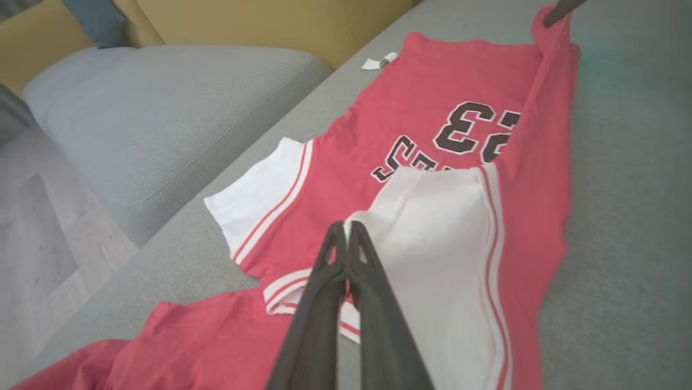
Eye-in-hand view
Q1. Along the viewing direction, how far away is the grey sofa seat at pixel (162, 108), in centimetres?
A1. Around 56.4 cm

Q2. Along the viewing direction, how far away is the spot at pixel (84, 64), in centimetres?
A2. Around 123.9 cm

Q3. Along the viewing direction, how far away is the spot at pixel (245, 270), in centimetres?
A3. Around 23.2 cm

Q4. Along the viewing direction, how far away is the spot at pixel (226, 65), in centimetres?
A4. Around 64.2 cm

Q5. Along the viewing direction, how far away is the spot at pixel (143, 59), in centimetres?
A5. Around 92.0 cm

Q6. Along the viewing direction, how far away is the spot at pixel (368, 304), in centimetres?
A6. Around 7.0 cm

